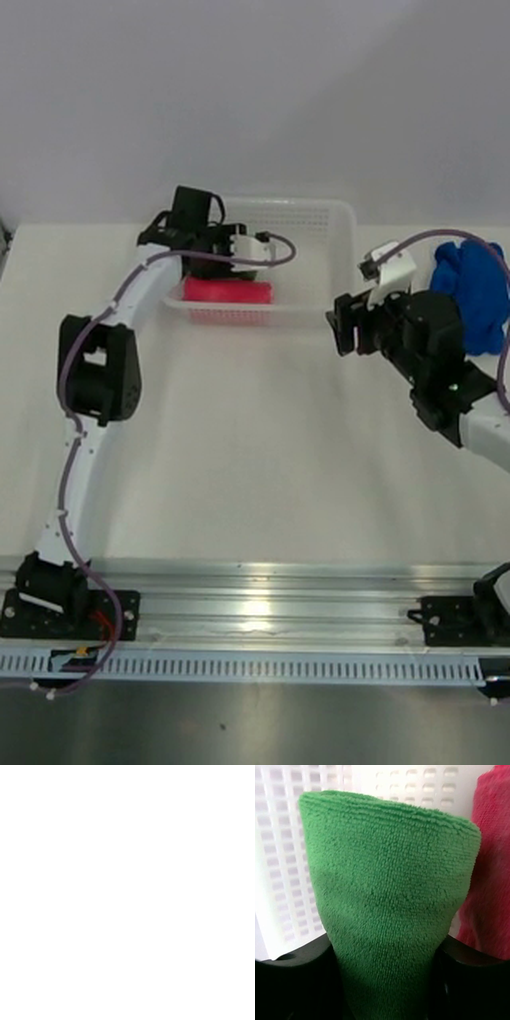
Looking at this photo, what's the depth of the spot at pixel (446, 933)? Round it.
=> About 0.09 m.
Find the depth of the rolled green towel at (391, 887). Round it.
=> About 0.07 m.
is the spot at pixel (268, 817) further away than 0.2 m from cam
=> Nope.
